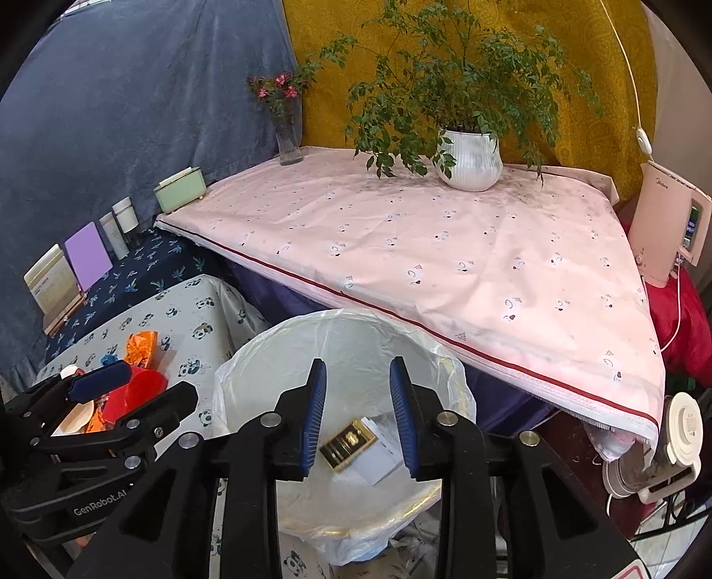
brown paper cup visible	No.
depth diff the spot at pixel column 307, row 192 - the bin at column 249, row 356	14.1 in.
